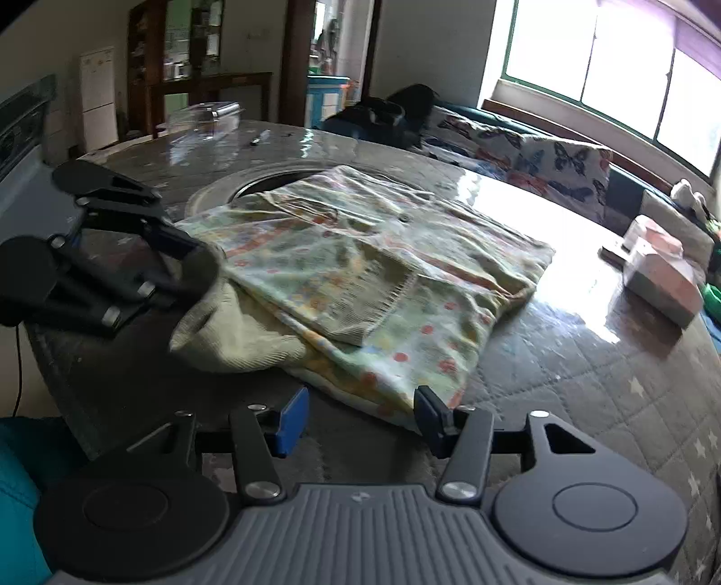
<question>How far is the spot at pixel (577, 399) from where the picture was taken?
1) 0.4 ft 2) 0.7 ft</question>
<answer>2) 0.7 ft</answer>
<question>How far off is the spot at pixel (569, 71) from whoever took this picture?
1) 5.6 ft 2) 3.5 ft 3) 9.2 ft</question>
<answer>1) 5.6 ft</answer>
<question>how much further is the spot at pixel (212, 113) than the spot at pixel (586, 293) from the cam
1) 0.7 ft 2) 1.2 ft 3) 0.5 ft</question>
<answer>1) 0.7 ft</answer>
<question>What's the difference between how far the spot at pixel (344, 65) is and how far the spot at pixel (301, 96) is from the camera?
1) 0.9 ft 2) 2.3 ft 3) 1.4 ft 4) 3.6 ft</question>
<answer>4) 3.6 ft</answer>
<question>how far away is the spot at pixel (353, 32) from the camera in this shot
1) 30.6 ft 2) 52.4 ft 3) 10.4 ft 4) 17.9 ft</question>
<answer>3) 10.4 ft</answer>
